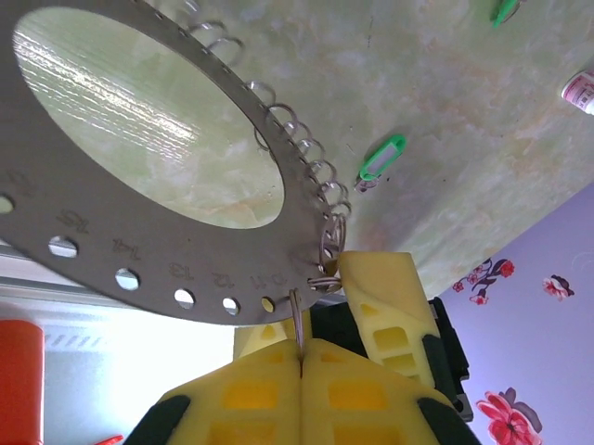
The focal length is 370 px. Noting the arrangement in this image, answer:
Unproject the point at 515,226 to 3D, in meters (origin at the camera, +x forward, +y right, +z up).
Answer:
(0.597, 0.360, -0.007)

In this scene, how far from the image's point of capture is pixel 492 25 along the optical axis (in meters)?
0.262

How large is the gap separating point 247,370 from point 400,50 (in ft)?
0.783

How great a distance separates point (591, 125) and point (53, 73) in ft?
1.808

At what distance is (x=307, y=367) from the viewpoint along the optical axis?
75 millimetres

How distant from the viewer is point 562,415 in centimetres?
58.2

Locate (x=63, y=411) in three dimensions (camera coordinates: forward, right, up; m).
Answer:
(0.411, -0.266, -0.216)

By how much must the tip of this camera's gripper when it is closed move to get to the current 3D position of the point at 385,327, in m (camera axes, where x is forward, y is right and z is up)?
(0.025, 0.028, -0.005)

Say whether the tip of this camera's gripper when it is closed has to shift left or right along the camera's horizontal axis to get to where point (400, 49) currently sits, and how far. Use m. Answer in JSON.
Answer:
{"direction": "right", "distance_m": 0.069}

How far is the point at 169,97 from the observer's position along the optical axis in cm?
20.3

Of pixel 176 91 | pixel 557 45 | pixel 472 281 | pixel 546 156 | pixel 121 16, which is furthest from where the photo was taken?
pixel 472 281

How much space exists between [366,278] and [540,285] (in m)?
0.672

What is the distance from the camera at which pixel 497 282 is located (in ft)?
2.248

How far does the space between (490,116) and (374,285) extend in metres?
0.299

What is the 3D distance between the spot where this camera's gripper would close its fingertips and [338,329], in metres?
0.095

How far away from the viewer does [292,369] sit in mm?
74

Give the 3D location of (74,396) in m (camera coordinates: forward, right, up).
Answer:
(0.401, -0.247, -0.194)

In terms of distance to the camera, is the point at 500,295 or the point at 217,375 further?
the point at 500,295

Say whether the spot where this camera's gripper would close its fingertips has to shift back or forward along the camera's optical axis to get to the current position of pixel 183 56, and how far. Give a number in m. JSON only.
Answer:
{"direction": "forward", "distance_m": 0.094}

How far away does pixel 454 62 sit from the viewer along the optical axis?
273 mm

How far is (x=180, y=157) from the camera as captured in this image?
0.234 m

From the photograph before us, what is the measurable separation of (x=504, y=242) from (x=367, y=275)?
0.615 metres

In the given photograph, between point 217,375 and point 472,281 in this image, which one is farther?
point 472,281

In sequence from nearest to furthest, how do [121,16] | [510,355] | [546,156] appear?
[121,16]
[546,156]
[510,355]

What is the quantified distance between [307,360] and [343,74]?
0.208 meters

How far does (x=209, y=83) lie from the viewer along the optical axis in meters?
0.207

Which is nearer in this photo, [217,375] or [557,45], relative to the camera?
[217,375]
